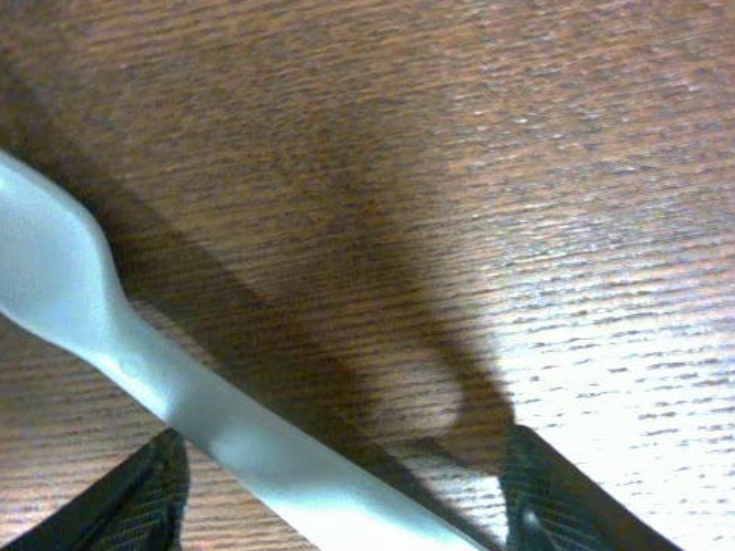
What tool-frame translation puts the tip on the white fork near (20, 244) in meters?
left: 0.057 m, up: 0.039 m, forward: 0.012 m

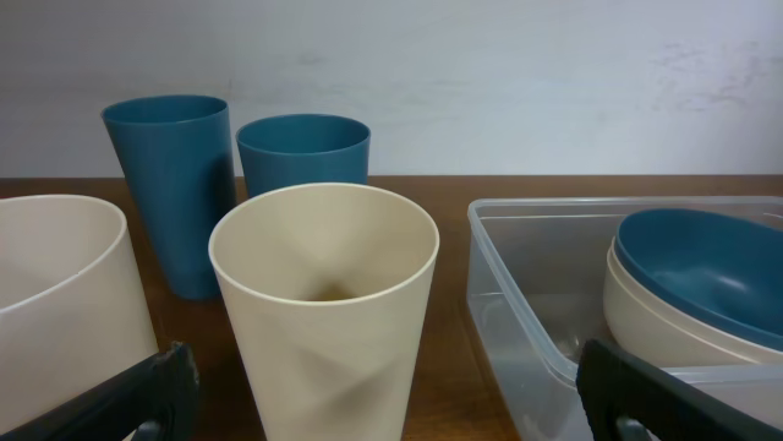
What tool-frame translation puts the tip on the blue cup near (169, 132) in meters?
left: 0.158 m, up: 0.006 m, forward: 0.207 m

